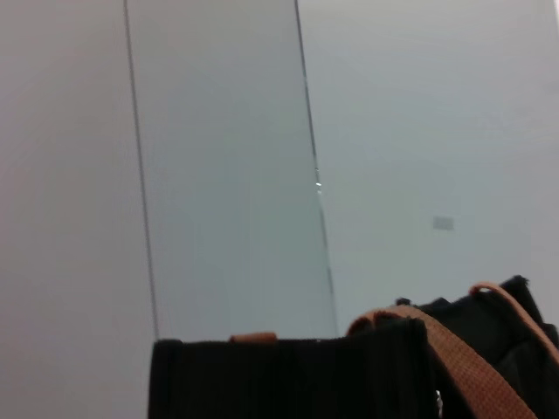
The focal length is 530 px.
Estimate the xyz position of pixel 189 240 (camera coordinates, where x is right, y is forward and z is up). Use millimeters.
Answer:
(-113, 711, -38)

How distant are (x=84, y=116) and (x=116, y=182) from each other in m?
0.08

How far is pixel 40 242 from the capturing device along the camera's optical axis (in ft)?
1.76

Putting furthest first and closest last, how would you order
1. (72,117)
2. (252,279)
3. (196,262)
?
1. (252,279)
2. (196,262)
3. (72,117)

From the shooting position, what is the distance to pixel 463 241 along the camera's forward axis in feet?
2.74

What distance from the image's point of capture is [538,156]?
0.79 metres

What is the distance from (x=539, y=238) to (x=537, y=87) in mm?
225

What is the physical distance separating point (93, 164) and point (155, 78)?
161 millimetres

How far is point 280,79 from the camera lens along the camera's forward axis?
3.042ft

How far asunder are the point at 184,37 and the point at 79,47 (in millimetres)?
188

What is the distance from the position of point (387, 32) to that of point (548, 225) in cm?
40.3

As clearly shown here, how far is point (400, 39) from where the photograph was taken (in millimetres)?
893

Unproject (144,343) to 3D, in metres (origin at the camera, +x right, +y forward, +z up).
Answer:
(-0.153, 0.634, -0.156)

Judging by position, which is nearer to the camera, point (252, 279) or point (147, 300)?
point (147, 300)

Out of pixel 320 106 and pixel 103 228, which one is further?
pixel 320 106

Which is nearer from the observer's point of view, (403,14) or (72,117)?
(72,117)

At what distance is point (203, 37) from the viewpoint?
2.563 ft

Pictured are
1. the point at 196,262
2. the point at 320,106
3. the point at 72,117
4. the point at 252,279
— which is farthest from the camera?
the point at 320,106

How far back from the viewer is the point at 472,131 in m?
0.84

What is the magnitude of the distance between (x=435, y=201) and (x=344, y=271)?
0.630 ft

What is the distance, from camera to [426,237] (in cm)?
86.1

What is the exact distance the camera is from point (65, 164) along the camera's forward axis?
569 mm

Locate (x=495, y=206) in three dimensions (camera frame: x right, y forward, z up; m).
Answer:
(0.338, 0.817, 0.009)
